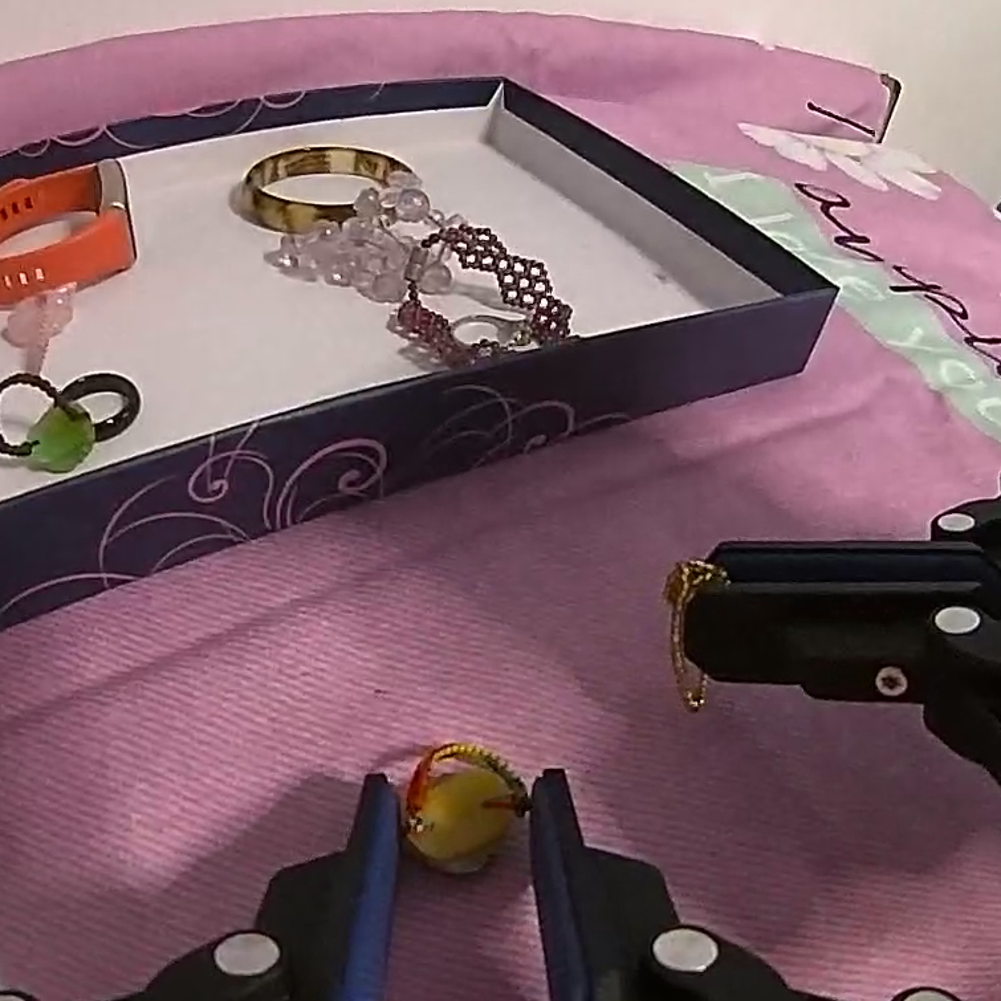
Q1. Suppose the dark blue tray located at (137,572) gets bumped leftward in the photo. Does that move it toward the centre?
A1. no

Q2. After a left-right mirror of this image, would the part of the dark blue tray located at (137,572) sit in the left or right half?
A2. right

